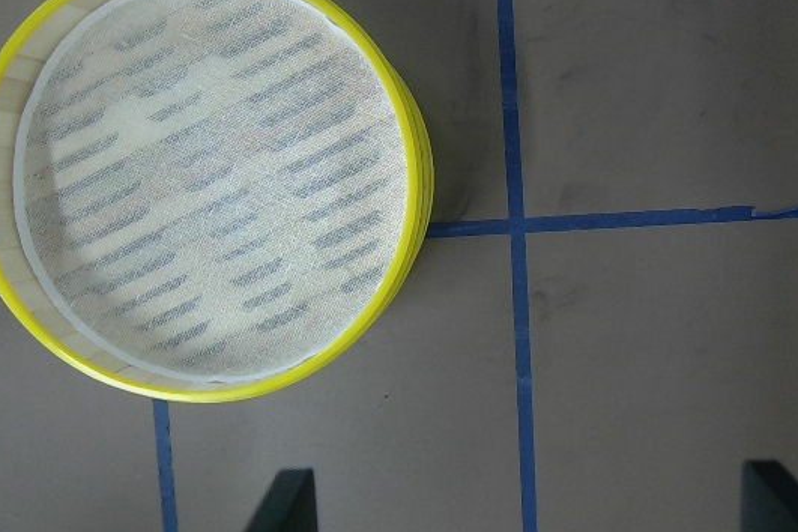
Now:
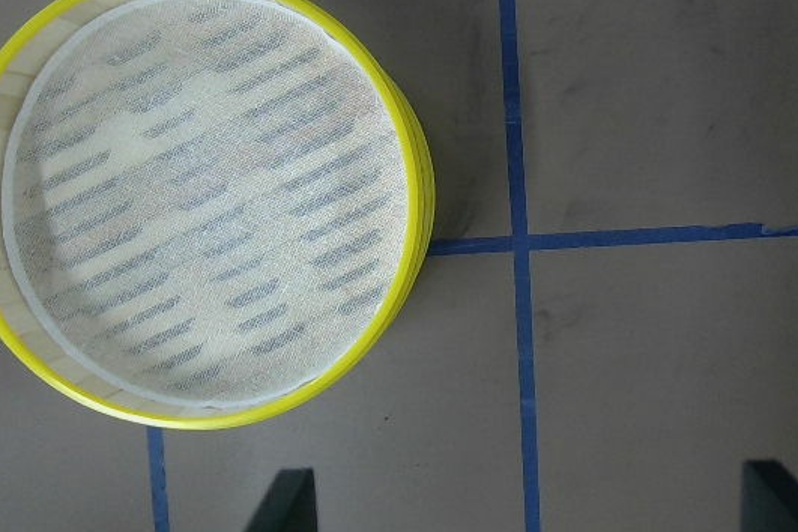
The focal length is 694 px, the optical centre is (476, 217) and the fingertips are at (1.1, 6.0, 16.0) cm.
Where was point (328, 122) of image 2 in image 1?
[329, 106]
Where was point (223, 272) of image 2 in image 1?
[228, 252]
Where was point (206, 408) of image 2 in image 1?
[213, 382]
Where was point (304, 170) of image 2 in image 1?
[306, 152]
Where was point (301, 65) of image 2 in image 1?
[303, 50]
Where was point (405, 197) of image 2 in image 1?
[405, 179]
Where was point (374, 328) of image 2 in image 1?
[375, 306]
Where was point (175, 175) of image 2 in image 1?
[180, 157]
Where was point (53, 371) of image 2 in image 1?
[64, 346]
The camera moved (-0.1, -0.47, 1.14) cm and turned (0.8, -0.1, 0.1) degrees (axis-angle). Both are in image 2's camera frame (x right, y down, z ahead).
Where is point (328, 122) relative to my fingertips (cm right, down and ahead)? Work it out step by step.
Match in image 1: (329, 106)
Lens distortion: small
Without the rotation = (329, 106) rotated by (-0.8, 0.1, -0.1) degrees = (330, 116)
Shift in y = 116 - 122 = -6 px, too small to triangulate
Estimated depth ≈ 35.3 cm
Right of the camera = (x - centre x) × depth / focal length = (328 - 476) × 35.3 / 694 = -7.5 cm
Down from the camera = (y - centre y) × depth / focal length = (122 - 217) × 35.3 / 694 = -4.8 cm
Offset = (right, down, depth) - fingertips = (-7.5, -4.8, 35.3) - (1.1, 6.0, 16.0) = (-8.6, -10.8, 19.3) cm
Would the fingertips close on that exact spot? no
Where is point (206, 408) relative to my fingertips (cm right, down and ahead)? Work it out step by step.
Match in image 1: (213, 382)
Lens distortion: small
Without the rotation = (213, 382) rotated by (-0.8, 0.1, -0.1) degrees = (214, 393)
Shift in y = 393 - 408 = -15 px
Pixels from centre = 393 - 217 = 176 px
Depth = (focal length × move down - pixels from centre × move ahead) / shift = (694 × (-0.47) - 176 × 1.14) / (-15) = (-326.18 - 200.64) / (-15) = -526.82 / (-15) = 35.1 cm
Right of the camera = (x - centre x) × depth / focal length = (206 - 476) × 35.1 / 694 = -13.7 cm
Down from the camera = (y - centre y) × depth / focal length = (408 - 217) × 35.1 / 694 = 9.7 cm
Offset = (right, down, depth) - fingertips = (-13.7, 9.7, 35.1) - (1.1, 6.0, 16.0) = (-14.8, 3.7, 19.1) cm
Would the fingertips close on that exact spot? no
